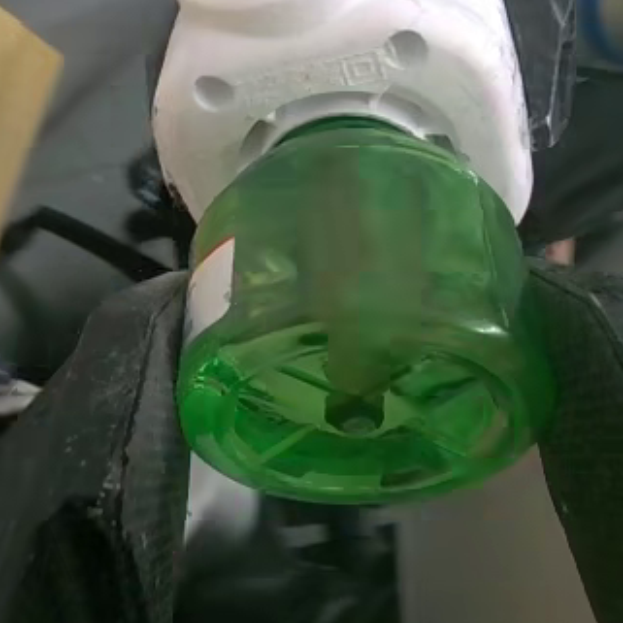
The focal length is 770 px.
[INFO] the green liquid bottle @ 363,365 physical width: 3 cm
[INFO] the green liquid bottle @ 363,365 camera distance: 8 cm
